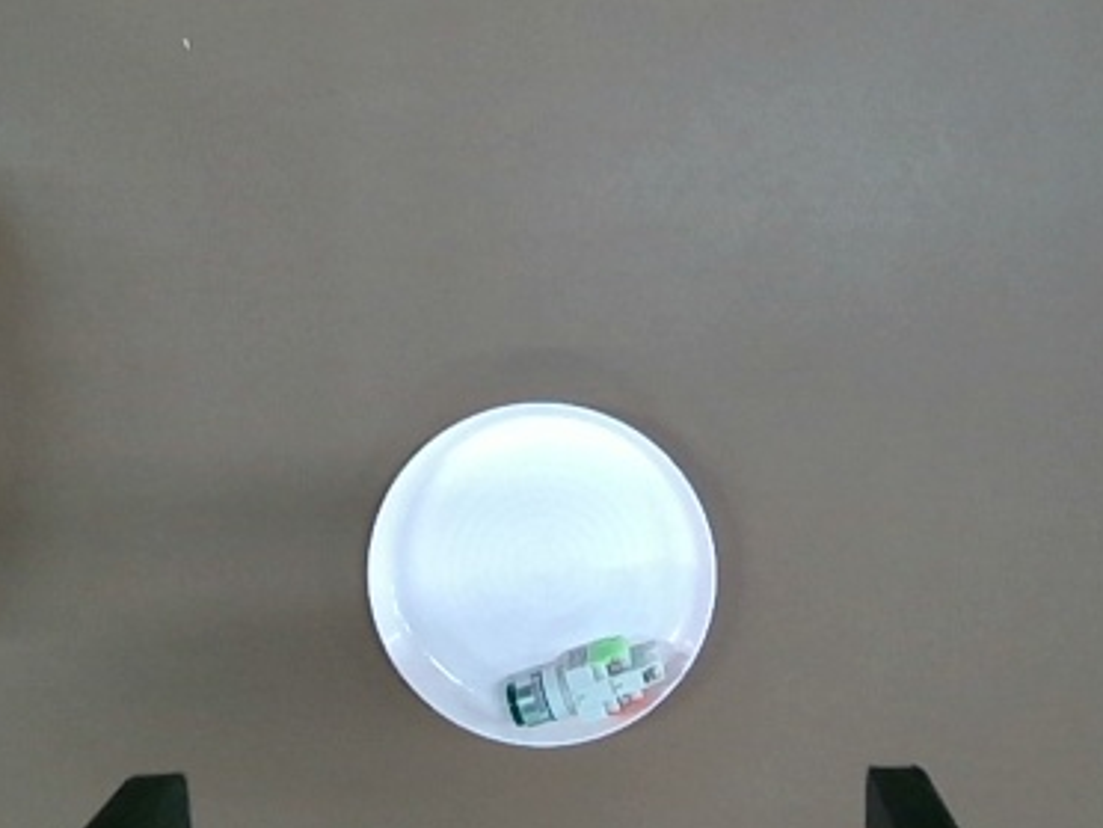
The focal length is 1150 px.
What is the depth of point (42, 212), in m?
0.613
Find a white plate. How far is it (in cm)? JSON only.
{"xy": [544, 532], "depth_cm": 62.0}
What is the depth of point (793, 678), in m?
0.626
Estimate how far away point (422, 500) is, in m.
0.619
